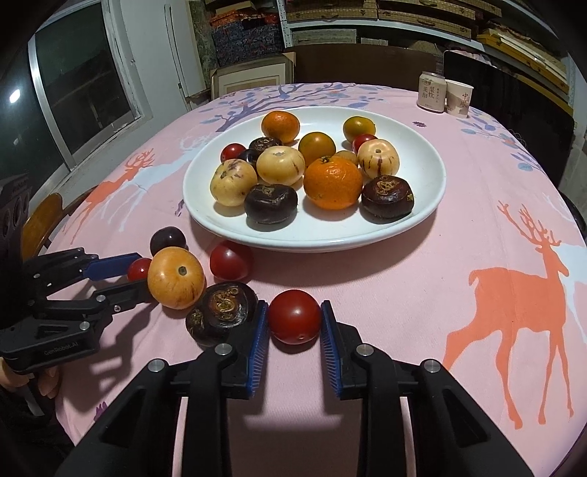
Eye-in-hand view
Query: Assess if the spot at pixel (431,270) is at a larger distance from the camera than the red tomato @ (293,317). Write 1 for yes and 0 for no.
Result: 1
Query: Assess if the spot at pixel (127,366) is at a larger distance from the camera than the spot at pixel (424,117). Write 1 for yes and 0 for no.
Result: 0
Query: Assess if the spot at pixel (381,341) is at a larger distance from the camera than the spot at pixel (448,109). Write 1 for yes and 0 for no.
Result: 0
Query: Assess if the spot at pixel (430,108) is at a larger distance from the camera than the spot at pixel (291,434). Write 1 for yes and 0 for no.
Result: 1
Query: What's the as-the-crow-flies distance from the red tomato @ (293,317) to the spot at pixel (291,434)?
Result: around 7 centimetres
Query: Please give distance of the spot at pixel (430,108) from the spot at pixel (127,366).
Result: around 63 centimetres
